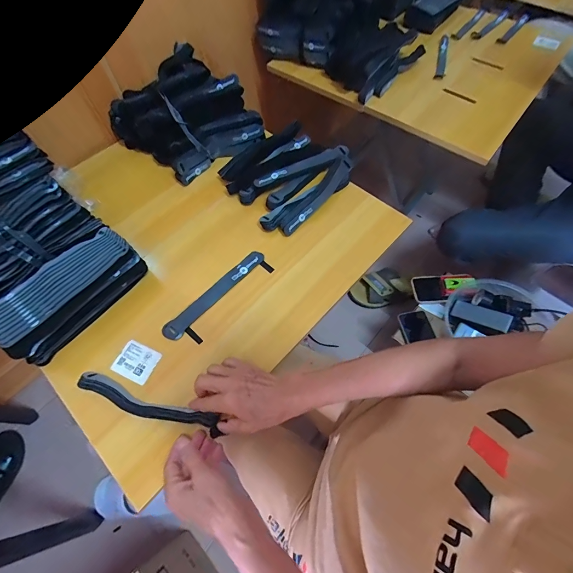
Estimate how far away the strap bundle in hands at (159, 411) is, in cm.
40.7
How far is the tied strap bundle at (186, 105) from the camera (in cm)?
63.2
